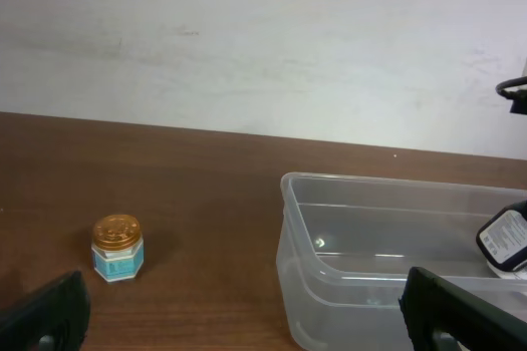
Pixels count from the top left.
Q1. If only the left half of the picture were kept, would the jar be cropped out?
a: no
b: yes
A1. a

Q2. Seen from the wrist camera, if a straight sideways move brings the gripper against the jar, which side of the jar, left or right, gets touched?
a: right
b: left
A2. a

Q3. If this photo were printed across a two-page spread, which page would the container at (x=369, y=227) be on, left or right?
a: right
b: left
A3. a

